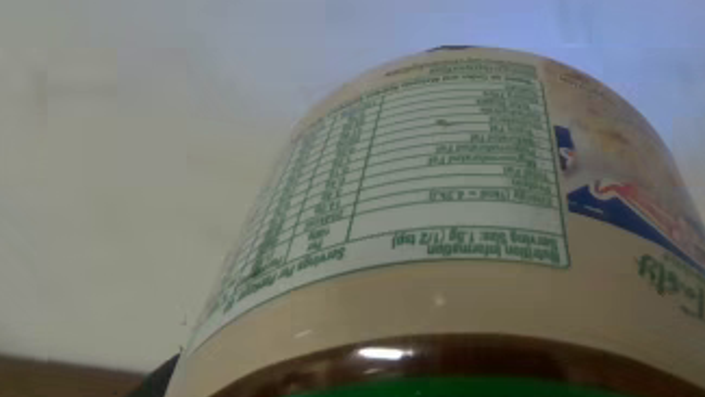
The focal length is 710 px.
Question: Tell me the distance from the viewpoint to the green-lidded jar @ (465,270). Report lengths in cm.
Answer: I'd estimate 6.7 cm.

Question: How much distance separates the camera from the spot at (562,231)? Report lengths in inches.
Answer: Estimated at 2.8 in.

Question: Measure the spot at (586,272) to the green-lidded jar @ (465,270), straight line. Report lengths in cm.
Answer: Roughly 1.2 cm.

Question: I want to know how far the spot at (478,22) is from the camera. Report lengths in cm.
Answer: 20.0 cm from the camera.

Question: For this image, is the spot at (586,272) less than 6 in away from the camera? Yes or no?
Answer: yes

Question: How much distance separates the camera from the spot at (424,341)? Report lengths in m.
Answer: I'd estimate 0.062 m.

